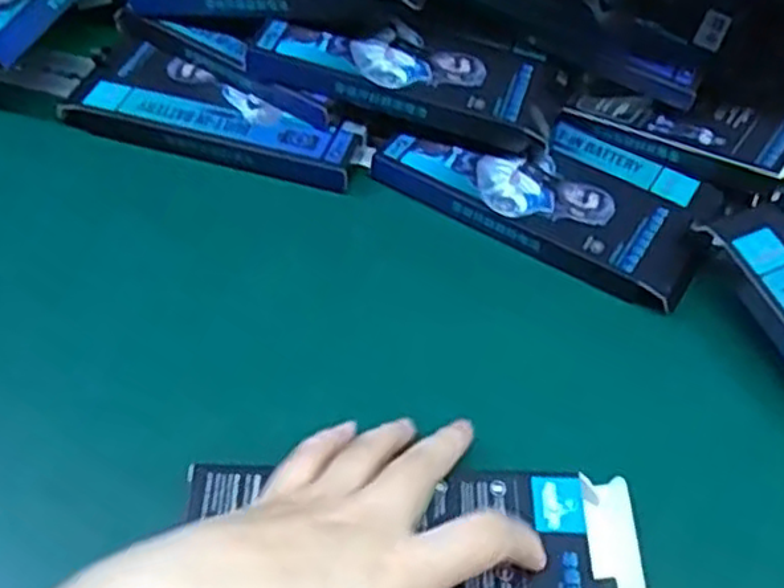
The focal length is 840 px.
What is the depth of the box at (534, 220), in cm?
48.0
